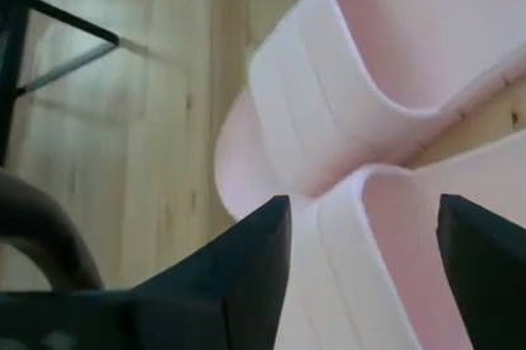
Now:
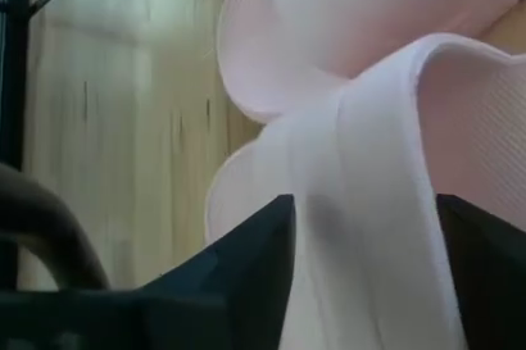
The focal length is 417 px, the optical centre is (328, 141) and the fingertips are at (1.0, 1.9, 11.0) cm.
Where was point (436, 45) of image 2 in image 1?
[370, 170]
